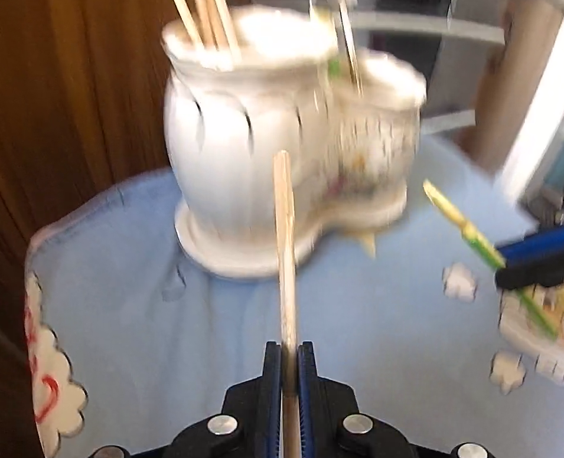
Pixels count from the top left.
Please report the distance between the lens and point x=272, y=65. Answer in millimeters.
Close to 148 mm.
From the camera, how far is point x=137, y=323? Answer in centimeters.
Somewhere near 21.3 cm.
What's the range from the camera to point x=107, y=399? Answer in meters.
Roughly 0.179 m from the viewpoint.
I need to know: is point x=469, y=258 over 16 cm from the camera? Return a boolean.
True
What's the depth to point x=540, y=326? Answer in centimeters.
It's about 23.7 cm away.
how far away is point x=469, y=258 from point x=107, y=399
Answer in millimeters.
It's about 295 mm.
